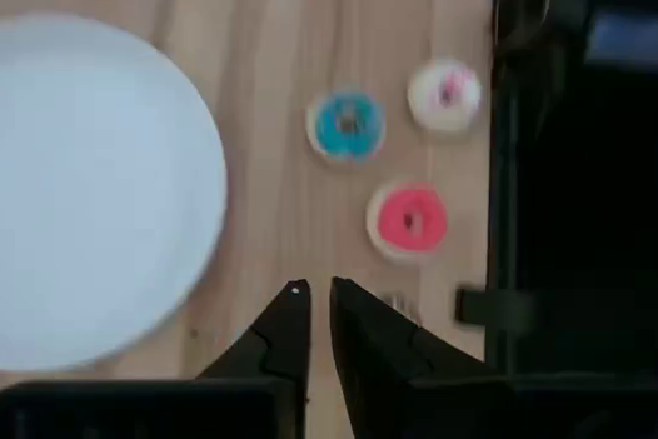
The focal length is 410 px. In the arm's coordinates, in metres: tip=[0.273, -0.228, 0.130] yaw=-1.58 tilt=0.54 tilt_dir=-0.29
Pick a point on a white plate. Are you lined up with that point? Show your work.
White plate: at (51, 163)
Spot straight below the gripper: (258, 287)
Offset right in the picture ~ -0.123 m
Offset up in the picture ~ 0.072 m
Picture right, in the arm's axes = (cos(yaw), sin(yaw)) = (cos(-1.58), sin(-1.58)) = (-0.009, -1.000)
Picture up, in the arm's axes = (-sin(yaw), cos(yaw)) = (1.000, -0.009)
Move = offset right * picture right + offset up * picture up = -0.123 * (-0.009, -1.000) + 0.072 * (1.000, -0.009) = (0.073, 0.122) m
Target = tip + move = (0.273, -0.228) + (0.073, 0.122) = (0.346, -0.106) m
Distance to move = sqrt(0.073**2 + 0.122**2) = 0.142 m
Lined up (within 0.02 m)? 0.142 >= 0.02, so no
